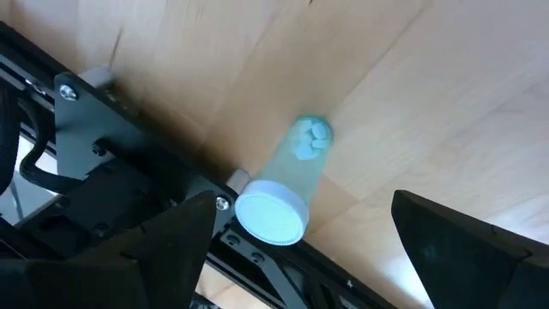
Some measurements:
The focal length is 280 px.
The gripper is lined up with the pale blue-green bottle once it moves 0.01 m to the left and 0.01 m up.
